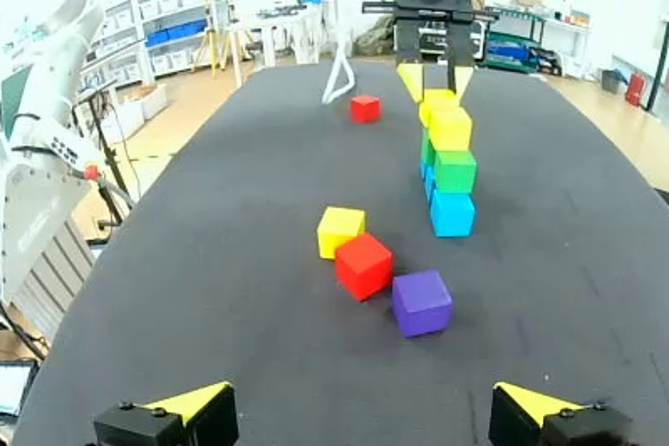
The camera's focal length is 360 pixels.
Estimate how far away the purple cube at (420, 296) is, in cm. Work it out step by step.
True size ~ 4.2 cm
Edges: (416, 271), (427, 334)
Apparent size = sqrt((427 - 416)**2 + (334 - 271)**2) = 64 px
Distance from the camera = focal length * true size / apparent size = 360 * 4.2 / 64 = 23.6 cm
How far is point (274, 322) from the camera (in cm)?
23.9
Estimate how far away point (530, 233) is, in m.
0.307
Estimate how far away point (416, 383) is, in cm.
20.8
